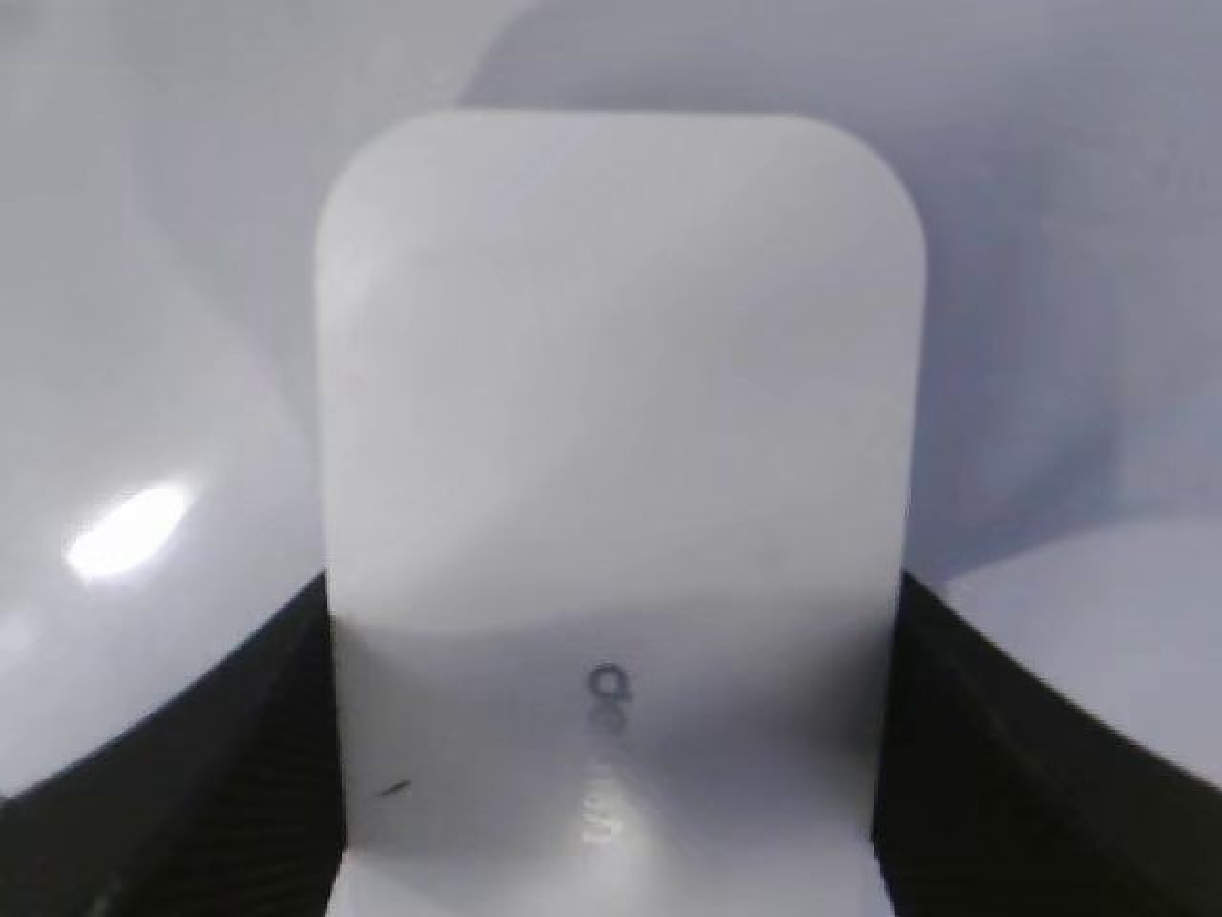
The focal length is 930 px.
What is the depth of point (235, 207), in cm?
13.6
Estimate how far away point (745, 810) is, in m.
0.10
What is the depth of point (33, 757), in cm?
16.6
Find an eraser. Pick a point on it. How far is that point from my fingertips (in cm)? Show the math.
Where the fingertips would meet: at (606, 620), depth ≈ 12.1 cm
Eraser: at (611, 480), depth ≈ 9.7 cm
Forward = object depth - fingertip depth = 9.7 - 12.1 = -2.4 cm
Right of the fingertips ≈ 0.1 cm
Down from the fingertips ≈ -2.0 cm
Distance = sqrt(forward^2 + right^2 + down^2) = sqrt((-2.4)^2 + 0.1^2 + (-2.0)^2) = 3.1 cm
